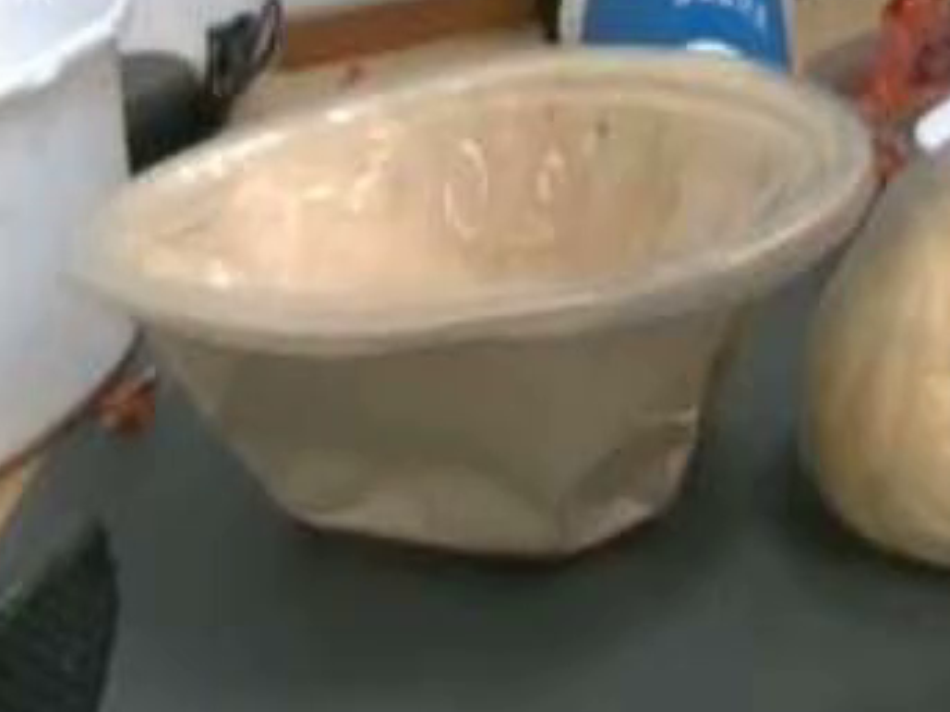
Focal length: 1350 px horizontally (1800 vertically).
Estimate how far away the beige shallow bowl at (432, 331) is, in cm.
28.8
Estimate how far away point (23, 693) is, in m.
0.101
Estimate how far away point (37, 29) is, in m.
0.512
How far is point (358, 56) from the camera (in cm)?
78.3
